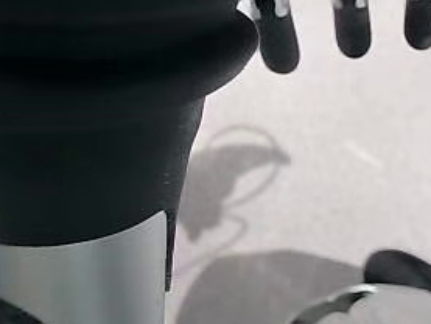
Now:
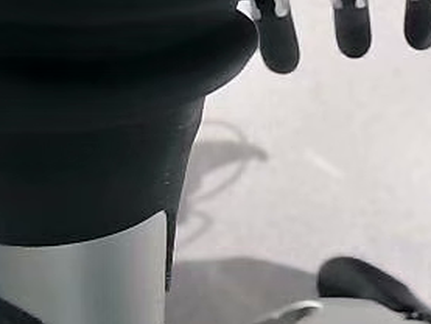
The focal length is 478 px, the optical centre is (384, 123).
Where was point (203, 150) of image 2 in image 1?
[247, 145]
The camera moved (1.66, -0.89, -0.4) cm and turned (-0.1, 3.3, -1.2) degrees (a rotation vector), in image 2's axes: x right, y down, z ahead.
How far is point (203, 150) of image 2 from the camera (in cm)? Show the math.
Same point in image 1: (247, 145)
Lens distortion: small
Without the rotation = (247, 145) rotated by (0.1, -3.3, 1.2) degrees = (216, 141)
Disparity in x = 216 - 203 = 13 px
Pixels from centre = 216 - 384 = -168 px
Depth = (focal length * move right - pixels from centre * move ahead) / disparity = (478 * 1.66 - (-168) * (-0.4)) / 13 = (793.48 - 67.2) / 13 = 726.28 / 13 = 55.9 cm
